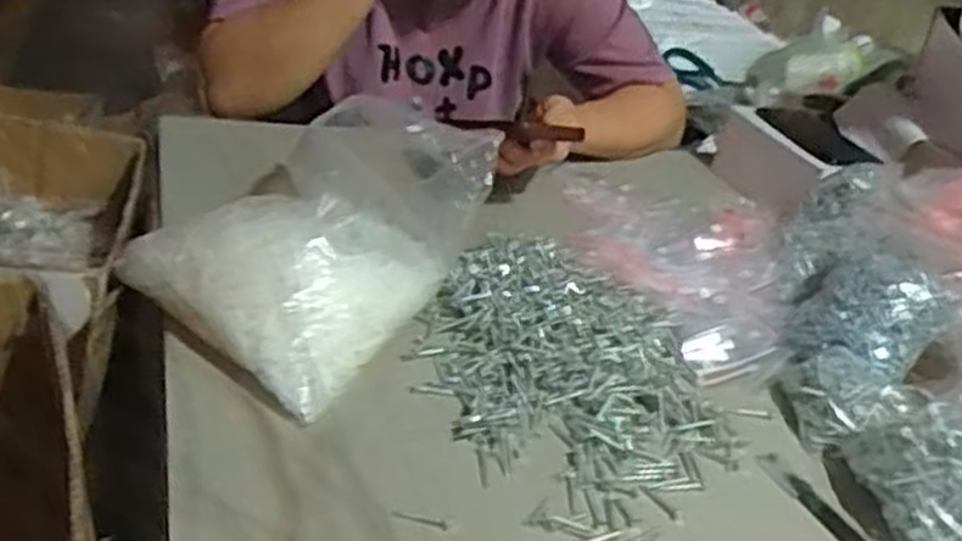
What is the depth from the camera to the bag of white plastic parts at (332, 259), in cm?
69.8
